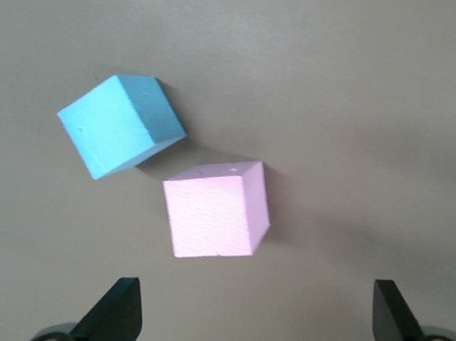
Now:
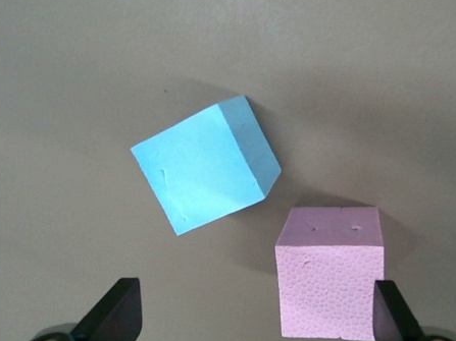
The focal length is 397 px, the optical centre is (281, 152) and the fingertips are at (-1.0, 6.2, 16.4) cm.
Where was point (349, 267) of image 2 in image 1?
[218, 194]
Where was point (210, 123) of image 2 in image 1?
[112, 89]
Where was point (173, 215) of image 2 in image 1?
[91, 163]
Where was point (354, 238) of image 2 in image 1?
[225, 174]
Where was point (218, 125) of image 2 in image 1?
[117, 90]
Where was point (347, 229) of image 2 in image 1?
[224, 171]
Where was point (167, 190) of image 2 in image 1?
[86, 144]
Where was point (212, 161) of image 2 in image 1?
[115, 118]
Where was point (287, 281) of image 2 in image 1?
[174, 209]
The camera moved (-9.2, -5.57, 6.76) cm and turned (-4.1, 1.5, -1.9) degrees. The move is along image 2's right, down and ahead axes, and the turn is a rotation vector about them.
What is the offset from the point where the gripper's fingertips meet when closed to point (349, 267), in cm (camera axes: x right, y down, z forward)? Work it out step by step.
Match in image 1: (218, 194)
Lens distortion: small
Corrected for the turn = (218, 194) rotated by (4.1, -1.5, 1.9) degrees = (207, 163)
Disparity in x = 207 - 349 = -142 px
Pixels from centre = 207 - 281 = -74 px
Depth = (focal length * move right - pixels from centre * move ahead) / disparity = (397 * (-9.2) - (-74) * 6.76) / (-142) = (-3652.4 - (-500.24)) / (-142) = -3152.16 / (-142) = 22.2 cm
Right of the camera = (x - centre x) * depth / focal length = (349 - 281) * 22.2 / 397 = 3.8 cm
Down from the camera = (y - centre y) * depth / focal length = (267 - 152) * 22.2 / 397 = 6.4 cm
From the fingertips = (right, down, depth) - fingertips = (3.8, 6.4, 22.2) - (-1.0, 6.2, 16.4) = (4.8, 0.2, 5.8) cm
Between the fingers? no
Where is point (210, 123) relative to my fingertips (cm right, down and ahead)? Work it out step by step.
Match in image 1: (112, 89)
Lens distortion: small
Corrected for the turn = (112, 89) rotated by (4.1, -1.5, 1.9) degrees = (100, 53)
Disparity in x = 100 - 210 = -110 px
Pixels from centre = 100 - 281 = -181 px
Depth = (focal length * move right - pixels from centre * move ahead) / disparity = (397 * (-9.2) - (-181) * 6.76) / (-110) = (-3652.4 - (-1223.56)) / (-110) = -2428.84 / (-110) = 22.1 cm
Right of the camera = (x - centre x) * depth / focal length = (210 - 281) * 22.1 / 397 = -4.0 cm
Down from the camera = (y - centre y) * depth / focal length = (123 - 152) * 22.1 / 397 = -1.6 cm
From the fingertips = (right, down, depth) - fingertips = (-4.0, -1.6, 22.1) - (-1.0, 6.2, 16.4) = (-3.0, -7.8, 5.7) cm
Between the fingers? no
